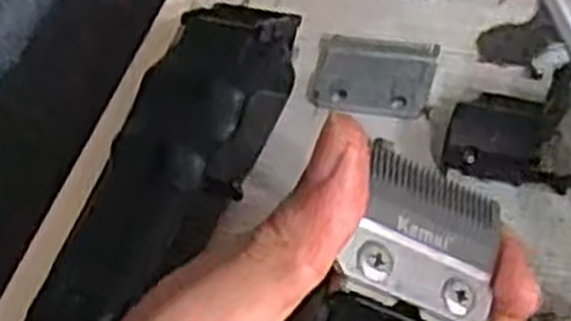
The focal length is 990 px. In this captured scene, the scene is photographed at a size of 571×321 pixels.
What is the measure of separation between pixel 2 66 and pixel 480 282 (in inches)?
15.59

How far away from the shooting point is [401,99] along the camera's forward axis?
1.277ft

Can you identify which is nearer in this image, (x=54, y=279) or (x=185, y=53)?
(x=54, y=279)

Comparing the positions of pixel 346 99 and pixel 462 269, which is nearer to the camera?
pixel 462 269

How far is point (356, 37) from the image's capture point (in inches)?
16.28

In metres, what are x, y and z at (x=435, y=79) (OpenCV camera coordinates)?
(0.060, -0.033, 0.394)

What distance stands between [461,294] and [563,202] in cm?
12.2

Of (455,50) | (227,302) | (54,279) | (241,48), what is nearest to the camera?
(227,302)

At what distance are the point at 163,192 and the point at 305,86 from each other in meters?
0.093

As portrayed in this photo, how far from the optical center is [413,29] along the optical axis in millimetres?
418

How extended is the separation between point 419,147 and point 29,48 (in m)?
0.311

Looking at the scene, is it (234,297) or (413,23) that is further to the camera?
(413,23)

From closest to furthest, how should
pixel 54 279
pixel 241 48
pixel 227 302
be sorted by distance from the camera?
1. pixel 227 302
2. pixel 54 279
3. pixel 241 48

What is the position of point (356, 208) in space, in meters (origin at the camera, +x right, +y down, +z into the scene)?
(0.016, 0.011, 0.224)

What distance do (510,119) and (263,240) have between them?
158 mm

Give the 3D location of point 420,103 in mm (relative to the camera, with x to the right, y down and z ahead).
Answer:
(53, -22, 386)

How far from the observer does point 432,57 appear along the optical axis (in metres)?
0.398

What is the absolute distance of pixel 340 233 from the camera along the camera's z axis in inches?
8.82

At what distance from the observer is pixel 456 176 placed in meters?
0.356

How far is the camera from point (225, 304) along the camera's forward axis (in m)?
0.226

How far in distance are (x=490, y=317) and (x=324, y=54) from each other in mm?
189

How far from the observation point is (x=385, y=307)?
237mm

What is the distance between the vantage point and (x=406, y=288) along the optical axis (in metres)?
0.236
